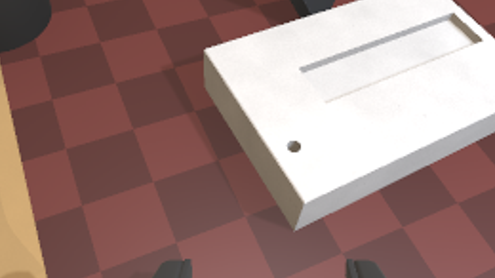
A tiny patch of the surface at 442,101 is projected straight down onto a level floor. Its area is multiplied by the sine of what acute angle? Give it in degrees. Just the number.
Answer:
90
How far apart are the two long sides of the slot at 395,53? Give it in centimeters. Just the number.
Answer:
2.0
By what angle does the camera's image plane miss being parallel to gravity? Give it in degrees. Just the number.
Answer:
55
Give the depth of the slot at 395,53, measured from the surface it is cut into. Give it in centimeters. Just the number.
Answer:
0.4
